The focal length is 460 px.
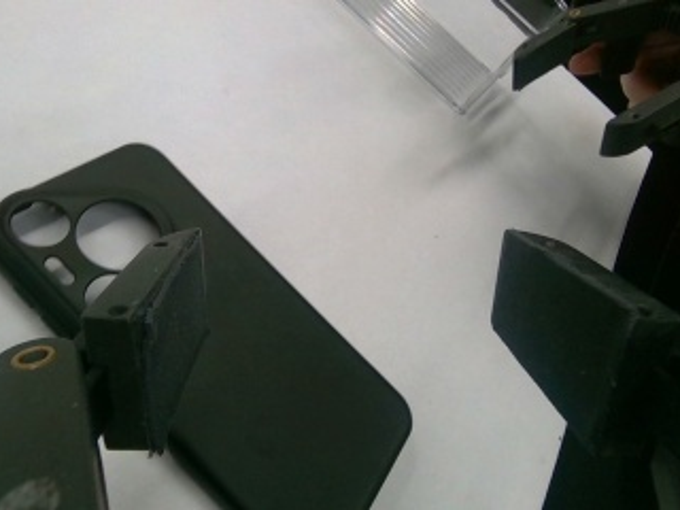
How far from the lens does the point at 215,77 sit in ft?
0.79

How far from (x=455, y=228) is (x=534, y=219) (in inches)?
3.21

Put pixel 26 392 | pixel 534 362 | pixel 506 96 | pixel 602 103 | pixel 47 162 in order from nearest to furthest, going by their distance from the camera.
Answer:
pixel 26 392, pixel 534 362, pixel 47 162, pixel 506 96, pixel 602 103

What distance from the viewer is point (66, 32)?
0.677 ft

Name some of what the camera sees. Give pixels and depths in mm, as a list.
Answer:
- case (279, 383): 165 mm

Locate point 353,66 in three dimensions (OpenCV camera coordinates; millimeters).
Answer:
(9, -127, 311)

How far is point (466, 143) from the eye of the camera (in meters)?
0.33

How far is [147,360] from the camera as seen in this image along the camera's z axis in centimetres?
6.8

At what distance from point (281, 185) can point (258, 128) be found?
1.46 inches

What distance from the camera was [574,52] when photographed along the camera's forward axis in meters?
0.28

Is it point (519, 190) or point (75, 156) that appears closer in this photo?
point (75, 156)

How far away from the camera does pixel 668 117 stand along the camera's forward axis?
0.749ft

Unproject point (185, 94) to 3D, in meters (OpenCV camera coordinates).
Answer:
(-0.078, -0.081, 0.225)

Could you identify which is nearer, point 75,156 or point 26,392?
point 26,392

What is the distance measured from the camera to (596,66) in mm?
293

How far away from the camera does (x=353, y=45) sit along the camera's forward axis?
32.4 cm

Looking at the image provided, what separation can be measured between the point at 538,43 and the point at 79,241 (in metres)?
0.26
